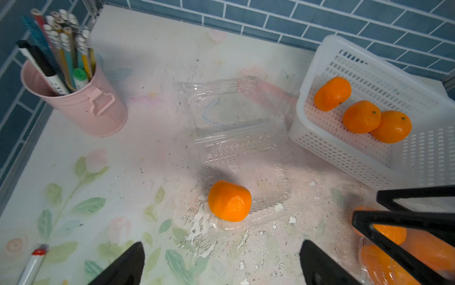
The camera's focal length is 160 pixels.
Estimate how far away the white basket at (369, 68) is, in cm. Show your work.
Physical size ≈ 25.5 cm
Edge pixels: (357, 179), (406, 72)
Size in the image = √((406 - 357)² + (179 - 72)²) = 118 px
Depth = focal length × physical size / size in the image = 160 × 25.5 / 118 = 34.6 cm
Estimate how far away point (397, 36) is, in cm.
48.2
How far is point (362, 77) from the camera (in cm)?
38.6
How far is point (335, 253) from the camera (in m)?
0.319
